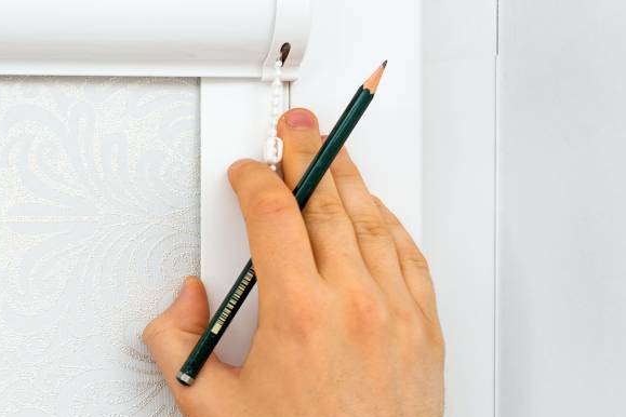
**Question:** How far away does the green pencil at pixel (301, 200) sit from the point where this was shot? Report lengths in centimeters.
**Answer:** 60.1

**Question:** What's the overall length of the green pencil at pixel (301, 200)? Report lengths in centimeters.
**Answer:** 16.7

